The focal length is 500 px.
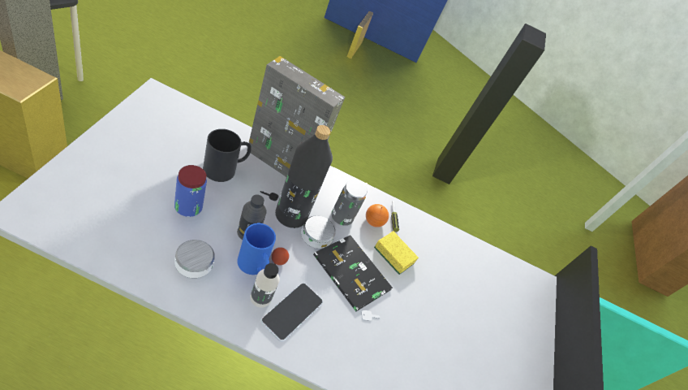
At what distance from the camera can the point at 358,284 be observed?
1.223 meters

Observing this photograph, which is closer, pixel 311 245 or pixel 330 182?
pixel 311 245

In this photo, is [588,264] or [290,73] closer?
[290,73]

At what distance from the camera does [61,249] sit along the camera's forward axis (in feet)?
3.480

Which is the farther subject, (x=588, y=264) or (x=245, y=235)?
(x=588, y=264)

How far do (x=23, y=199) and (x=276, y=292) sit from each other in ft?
1.969

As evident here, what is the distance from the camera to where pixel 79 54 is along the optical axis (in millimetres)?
2451

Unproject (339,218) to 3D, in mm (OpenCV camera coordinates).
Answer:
(-12, 64, 1318)

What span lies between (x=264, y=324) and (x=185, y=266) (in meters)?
0.216

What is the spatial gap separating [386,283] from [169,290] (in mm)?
516

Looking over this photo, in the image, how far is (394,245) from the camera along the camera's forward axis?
1308mm

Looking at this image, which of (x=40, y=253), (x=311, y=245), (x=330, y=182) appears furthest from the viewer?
(x=330, y=182)

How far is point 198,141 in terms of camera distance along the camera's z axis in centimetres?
137.2

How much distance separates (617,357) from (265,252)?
5.386 feet

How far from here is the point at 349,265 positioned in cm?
125.2

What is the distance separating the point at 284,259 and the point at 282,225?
12.9 centimetres

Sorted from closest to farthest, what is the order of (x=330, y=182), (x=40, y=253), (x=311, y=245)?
(x=40, y=253) → (x=311, y=245) → (x=330, y=182)

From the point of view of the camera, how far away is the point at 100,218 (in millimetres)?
1134

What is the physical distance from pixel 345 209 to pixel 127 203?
52.9cm

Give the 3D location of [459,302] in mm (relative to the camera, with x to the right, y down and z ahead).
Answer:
(302, 281, 1297)

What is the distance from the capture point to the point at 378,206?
4.410 feet

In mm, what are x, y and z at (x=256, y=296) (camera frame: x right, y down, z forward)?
(-191, 223, 1089)

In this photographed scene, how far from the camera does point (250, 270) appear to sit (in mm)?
1146
